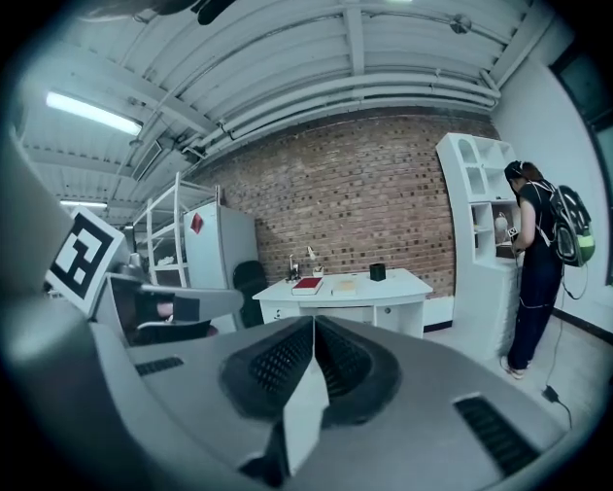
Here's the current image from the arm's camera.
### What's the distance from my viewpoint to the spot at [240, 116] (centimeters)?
119.7

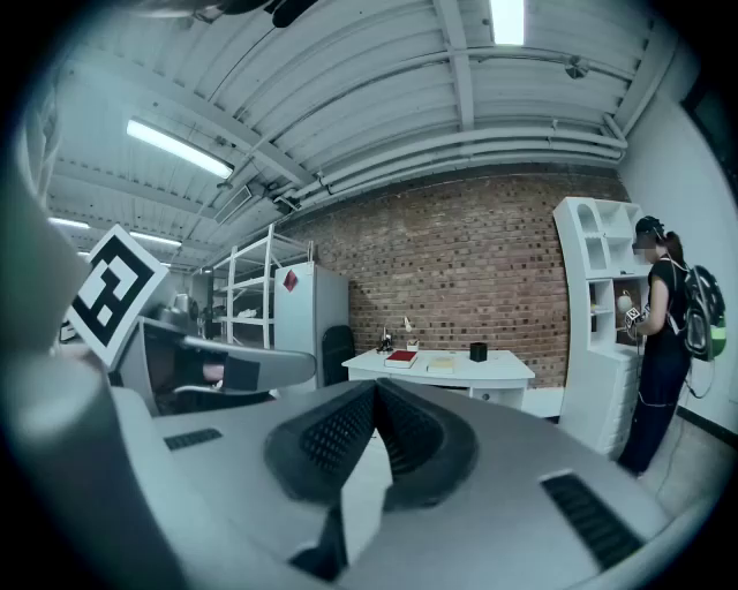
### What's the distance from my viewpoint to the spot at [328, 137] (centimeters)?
143.2

